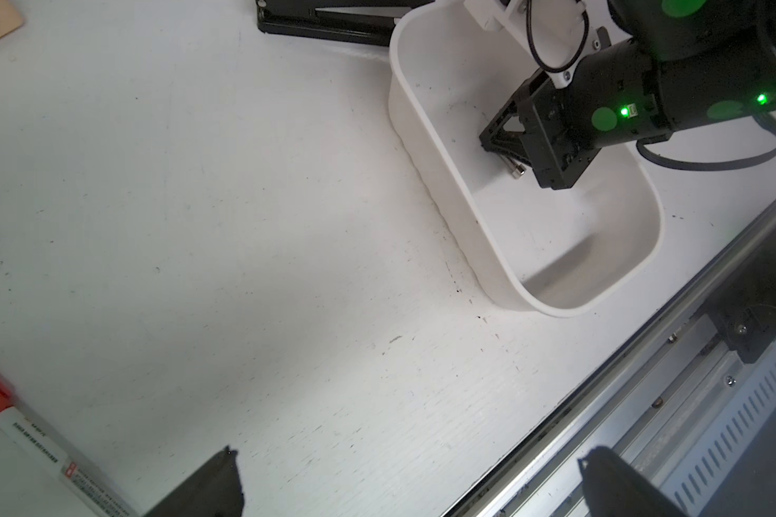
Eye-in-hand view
Q1. Operator check: the storage box near column 518, row 292 left or right of TCP?
A1. right

Q2. how far ahead along the gripper direction is the storage box near column 518, row 292
Write numbers in words.
A2. fifteen centimetres

